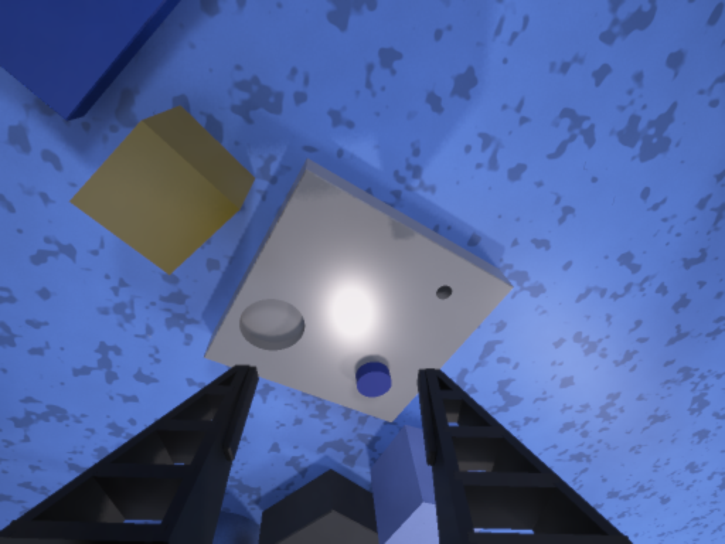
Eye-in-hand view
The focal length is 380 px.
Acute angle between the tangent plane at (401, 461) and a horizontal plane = 90 deg
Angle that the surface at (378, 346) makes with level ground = 0 deg
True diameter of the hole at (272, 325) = 0.03 m
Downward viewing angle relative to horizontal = 60 deg
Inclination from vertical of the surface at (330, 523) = 90 deg
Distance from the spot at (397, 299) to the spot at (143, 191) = 0.10 m
